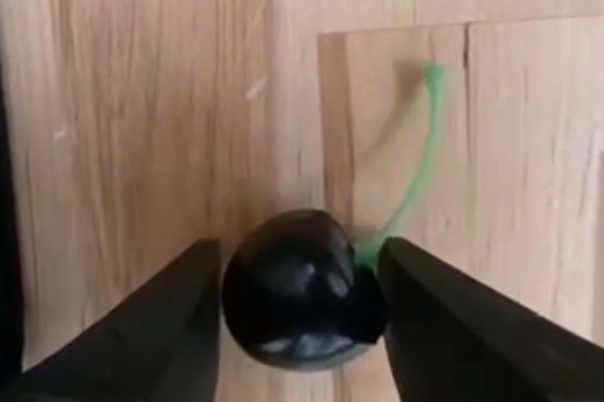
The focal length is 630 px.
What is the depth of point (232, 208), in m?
0.11
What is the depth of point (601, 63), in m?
0.10
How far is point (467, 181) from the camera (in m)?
0.11
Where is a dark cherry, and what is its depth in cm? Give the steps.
Position in the image: (303, 301)
Edges: (252, 233), (343, 359)
Size in the image = √((343 − 252)² + (359 − 233)²) = 155 px
Actual size ≈ 2.4 cm
Distance from the camera = focal length × actual size / size in the image = 630 × 2.4 / 155 = 9.8 cm
